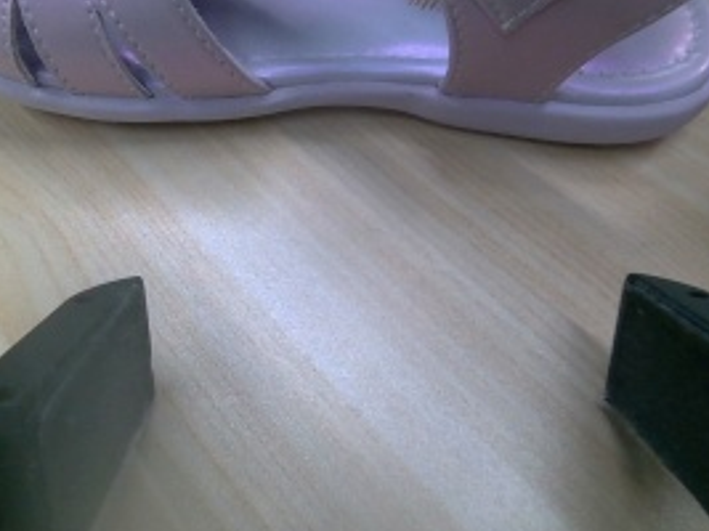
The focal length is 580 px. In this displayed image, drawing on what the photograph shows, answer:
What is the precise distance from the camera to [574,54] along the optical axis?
10.6 centimetres

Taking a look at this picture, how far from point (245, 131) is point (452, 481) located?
0.09 m

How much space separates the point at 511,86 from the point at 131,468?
99 millimetres

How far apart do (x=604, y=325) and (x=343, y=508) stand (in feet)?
0.19

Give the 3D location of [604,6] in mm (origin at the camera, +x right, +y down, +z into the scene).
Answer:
(41, -42, 96)

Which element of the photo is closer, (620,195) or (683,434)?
(683,434)

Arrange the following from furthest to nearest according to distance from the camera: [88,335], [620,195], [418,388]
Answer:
[620,195]
[418,388]
[88,335]

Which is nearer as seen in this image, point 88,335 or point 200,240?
point 88,335

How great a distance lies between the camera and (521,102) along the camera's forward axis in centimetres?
12.0

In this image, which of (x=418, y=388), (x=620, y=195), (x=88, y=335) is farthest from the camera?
(x=620, y=195)

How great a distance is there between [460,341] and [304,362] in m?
0.03

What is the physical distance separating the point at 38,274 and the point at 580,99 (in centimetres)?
11.4

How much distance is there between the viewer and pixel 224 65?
0.374 ft

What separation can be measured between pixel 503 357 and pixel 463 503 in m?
0.03

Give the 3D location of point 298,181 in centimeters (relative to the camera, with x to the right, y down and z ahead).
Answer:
(-1.2, -1.8, 12.4)

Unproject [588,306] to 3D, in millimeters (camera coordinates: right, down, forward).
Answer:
(44, 8, 110)

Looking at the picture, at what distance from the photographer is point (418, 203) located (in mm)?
121

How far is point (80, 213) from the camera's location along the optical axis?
11.8 centimetres

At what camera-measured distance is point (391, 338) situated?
10.6 cm

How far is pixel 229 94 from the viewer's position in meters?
0.12

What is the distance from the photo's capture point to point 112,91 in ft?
0.38

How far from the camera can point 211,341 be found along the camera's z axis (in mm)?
105
